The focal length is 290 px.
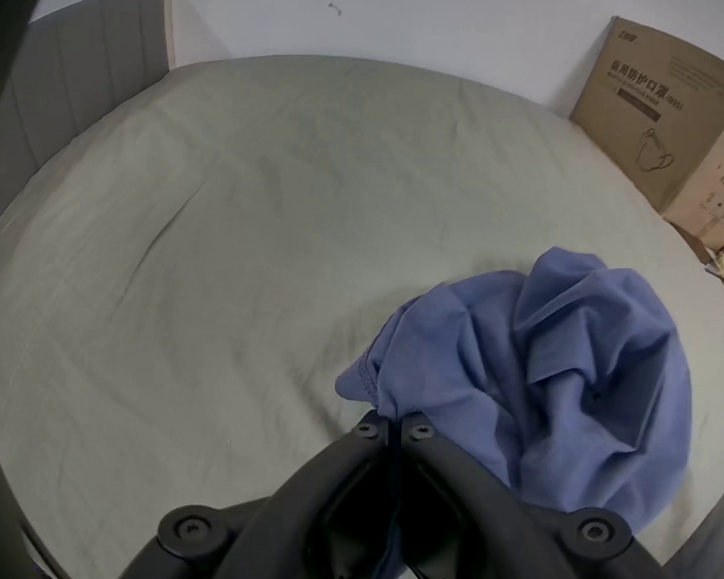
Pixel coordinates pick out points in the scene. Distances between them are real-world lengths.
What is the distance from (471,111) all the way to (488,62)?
47.2cm

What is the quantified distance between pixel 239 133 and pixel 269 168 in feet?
0.39

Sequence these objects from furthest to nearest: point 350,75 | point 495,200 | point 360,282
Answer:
point 350,75 → point 495,200 → point 360,282

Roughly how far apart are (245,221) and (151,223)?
10.8 centimetres

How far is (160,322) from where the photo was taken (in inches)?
7.31

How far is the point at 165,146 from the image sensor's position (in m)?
0.33

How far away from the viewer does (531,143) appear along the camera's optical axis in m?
0.46

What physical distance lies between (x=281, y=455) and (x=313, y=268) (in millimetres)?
138

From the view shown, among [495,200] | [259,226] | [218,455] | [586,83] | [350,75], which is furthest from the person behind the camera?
[586,83]

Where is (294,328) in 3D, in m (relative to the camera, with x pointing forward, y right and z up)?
(0.197, -0.047, -0.027)

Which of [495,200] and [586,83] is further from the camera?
[586,83]

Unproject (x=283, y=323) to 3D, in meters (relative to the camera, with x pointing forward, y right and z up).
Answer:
(0.198, -0.055, -0.024)

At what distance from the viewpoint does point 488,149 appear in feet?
1.30

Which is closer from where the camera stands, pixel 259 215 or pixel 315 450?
pixel 315 450

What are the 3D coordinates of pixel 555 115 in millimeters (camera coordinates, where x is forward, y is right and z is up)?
(713, 645, 607)

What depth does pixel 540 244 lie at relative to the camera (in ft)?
0.91

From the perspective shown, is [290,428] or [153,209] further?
[153,209]

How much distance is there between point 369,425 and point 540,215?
1.118 feet

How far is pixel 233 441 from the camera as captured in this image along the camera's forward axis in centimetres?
15.0

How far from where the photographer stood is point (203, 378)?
170mm

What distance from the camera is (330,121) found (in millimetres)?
384

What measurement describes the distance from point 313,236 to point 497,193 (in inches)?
9.27

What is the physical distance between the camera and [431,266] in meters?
0.24
